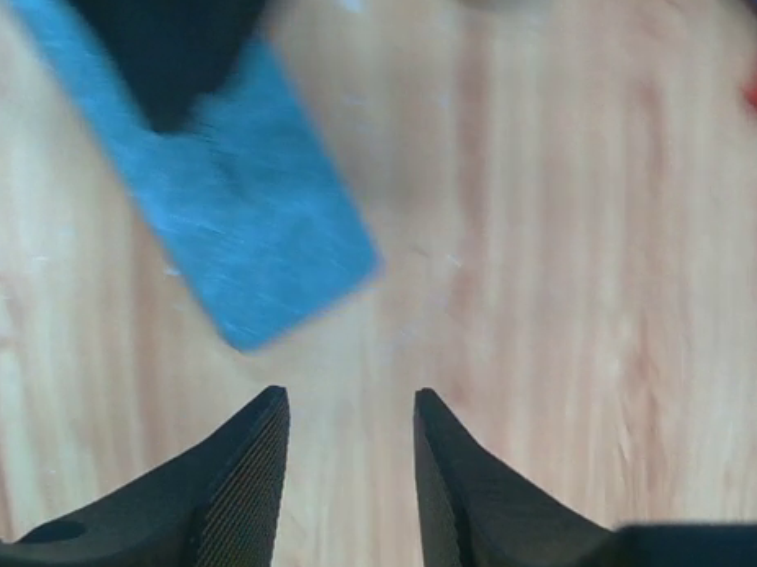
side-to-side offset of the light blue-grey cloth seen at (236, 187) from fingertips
4.3 cm to the left
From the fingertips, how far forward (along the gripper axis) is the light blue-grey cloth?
10.9 cm
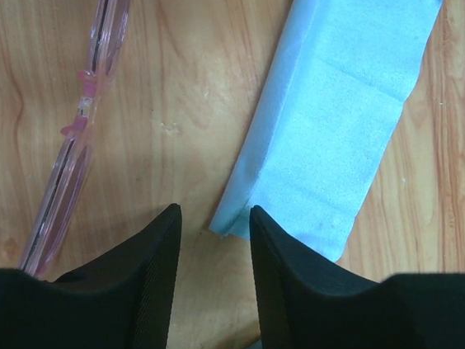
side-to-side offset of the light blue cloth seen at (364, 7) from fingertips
6.5 cm to the right
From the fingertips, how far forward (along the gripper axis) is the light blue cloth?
7.1 cm
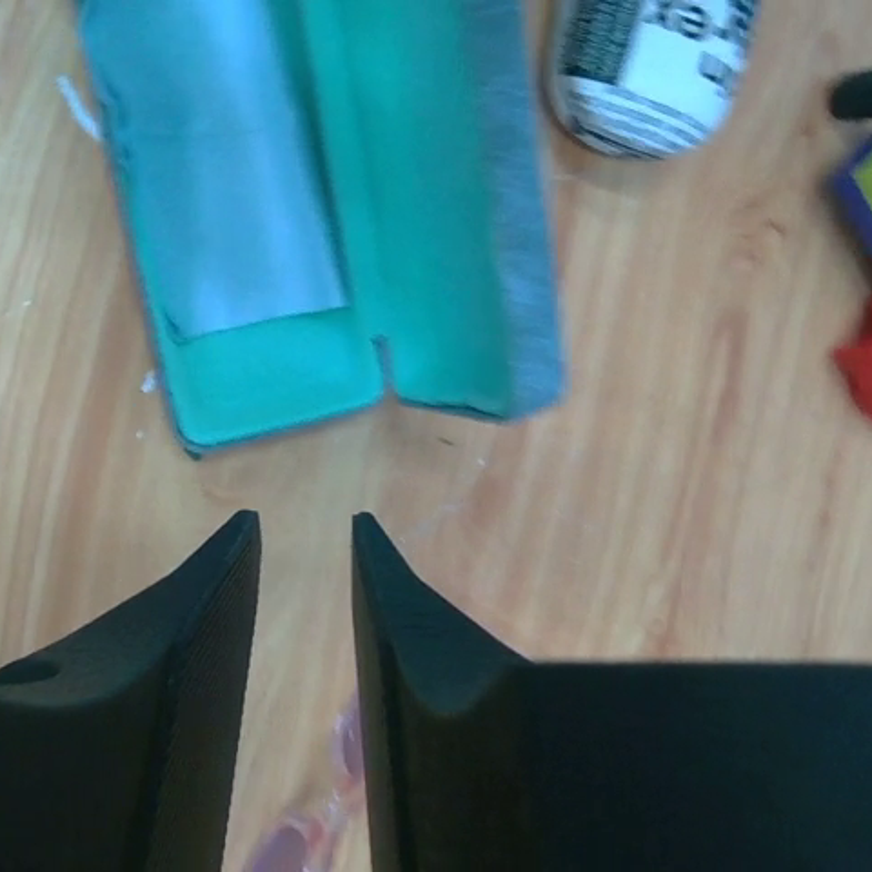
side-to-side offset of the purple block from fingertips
20.8 cm to the right
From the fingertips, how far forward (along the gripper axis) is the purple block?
19.1 cm
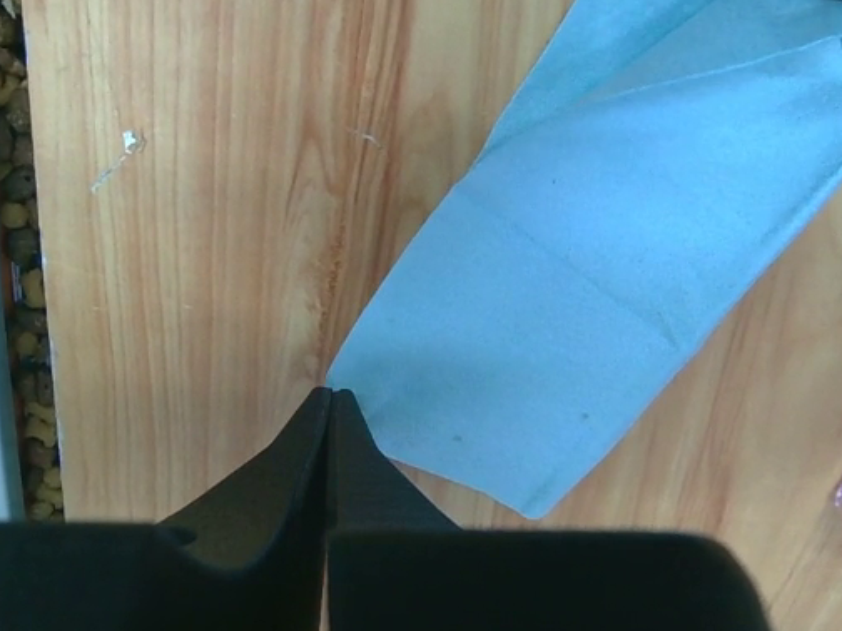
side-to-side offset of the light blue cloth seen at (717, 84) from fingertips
7.1 cm to the right
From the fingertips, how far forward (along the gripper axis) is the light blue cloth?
3.5 cm
